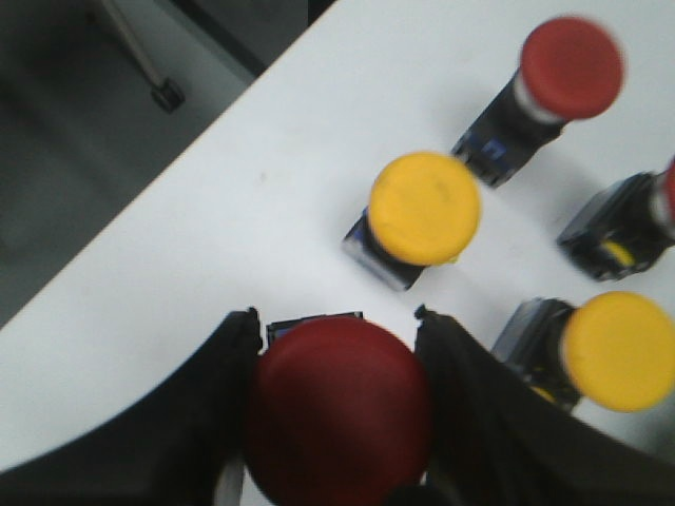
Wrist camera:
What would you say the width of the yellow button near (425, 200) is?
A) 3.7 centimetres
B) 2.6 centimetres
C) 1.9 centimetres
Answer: A) 3.7 centimetres
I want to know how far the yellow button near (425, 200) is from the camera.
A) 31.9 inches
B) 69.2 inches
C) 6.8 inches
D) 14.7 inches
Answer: C) 6.8 inches
